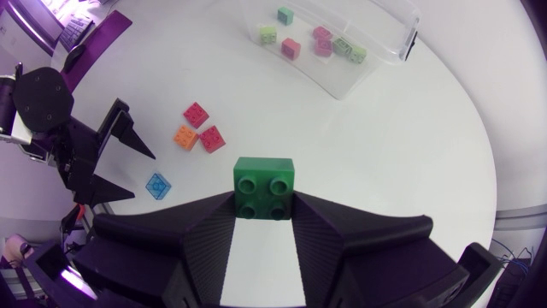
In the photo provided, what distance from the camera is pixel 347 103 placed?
1.086 ft

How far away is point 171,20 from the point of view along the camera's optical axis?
1.309 ft

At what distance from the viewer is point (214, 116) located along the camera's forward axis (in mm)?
327

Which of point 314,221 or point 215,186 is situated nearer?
point 314,221

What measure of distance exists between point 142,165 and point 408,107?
54.7 cm

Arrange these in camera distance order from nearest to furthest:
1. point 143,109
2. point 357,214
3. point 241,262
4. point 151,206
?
point 357,214
point 241,262
point 151,206
point 143,109

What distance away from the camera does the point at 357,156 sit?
0.307 meters

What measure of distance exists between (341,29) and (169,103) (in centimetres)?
31.5

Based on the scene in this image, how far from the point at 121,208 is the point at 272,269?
0.985 ft

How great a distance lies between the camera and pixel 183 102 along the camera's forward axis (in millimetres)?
335

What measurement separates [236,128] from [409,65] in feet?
1.465

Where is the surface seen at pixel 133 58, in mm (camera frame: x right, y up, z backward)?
(-331, 215, -371)

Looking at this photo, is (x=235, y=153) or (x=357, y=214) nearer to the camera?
(x=357, y=214)

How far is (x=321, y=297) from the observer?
1.92 inches

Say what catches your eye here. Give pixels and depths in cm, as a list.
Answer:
- green brick (264, 186): 9.4 cm
- container (408, 38): 18.3 cm

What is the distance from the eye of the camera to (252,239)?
0.909 feet

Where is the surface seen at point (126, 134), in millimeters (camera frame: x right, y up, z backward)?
(-184, 12, -210)

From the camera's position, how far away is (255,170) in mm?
93
